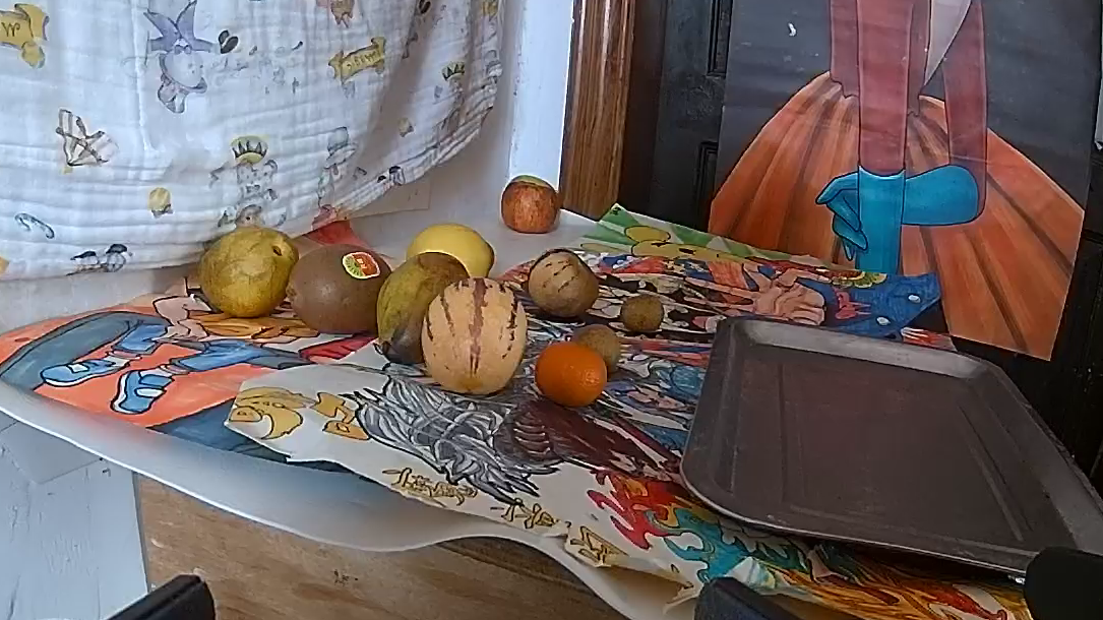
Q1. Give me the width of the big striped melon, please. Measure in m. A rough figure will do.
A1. I'd put it at 0.05m.

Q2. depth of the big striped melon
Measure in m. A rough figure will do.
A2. The big striped melon sits about 0.32m away.

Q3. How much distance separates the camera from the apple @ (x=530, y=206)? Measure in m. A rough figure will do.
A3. 0.79m or so.

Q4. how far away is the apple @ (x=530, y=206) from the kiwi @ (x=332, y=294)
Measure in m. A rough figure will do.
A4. It's about 0.45m.

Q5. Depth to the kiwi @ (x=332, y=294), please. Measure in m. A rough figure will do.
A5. Maybe 0.39m.

